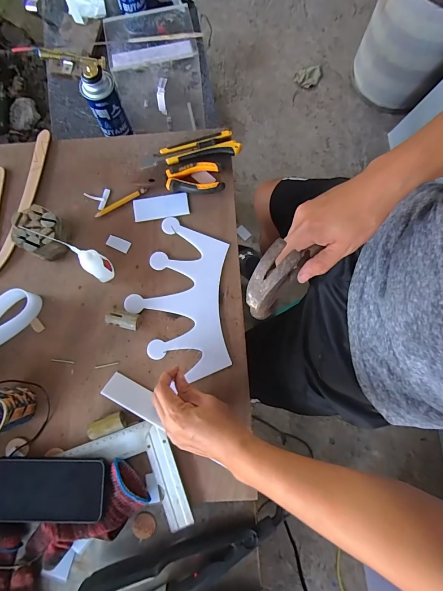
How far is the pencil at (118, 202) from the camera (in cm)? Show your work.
Opposite edges: (94, 216), (148, 188)
True size parallel to the image plane ≈ 10.2 cm
Size in the image = √((148 − 94)² + (216 − 188)²) = 61 px
Focal length ≈ 320 px
Distance from the camera = focal length × true size ÷ size in the image = 320 × 10.2 ÷ 61 = 53.5 cm
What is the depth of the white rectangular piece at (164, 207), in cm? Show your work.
Opposite edges: (133, 212), (188, 203)
True size parallel to the image plane ≈ 9.5 cm
Size in the image = √((188 − 133)² + (212 − 203)²) = 56 px
Distance from the camera = focal length × true size ÷ size in the image = 320 × 9.5 ÷ 56 = 54.3 cm
